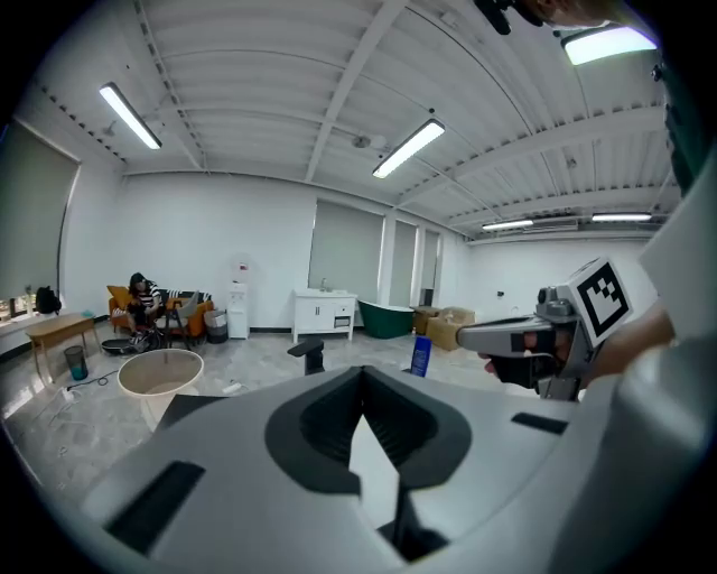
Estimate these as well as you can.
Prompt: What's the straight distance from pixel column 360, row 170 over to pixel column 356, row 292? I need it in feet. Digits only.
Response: 7.4

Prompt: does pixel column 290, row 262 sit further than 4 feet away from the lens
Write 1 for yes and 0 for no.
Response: 1

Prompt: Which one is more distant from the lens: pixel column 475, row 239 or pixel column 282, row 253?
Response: pixel column 475, row 239

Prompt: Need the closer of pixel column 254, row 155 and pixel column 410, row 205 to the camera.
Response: pixel column 254, row 155

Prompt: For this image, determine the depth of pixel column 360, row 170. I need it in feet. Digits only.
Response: 8.2

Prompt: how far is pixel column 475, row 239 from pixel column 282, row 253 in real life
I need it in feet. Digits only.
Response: 17.8

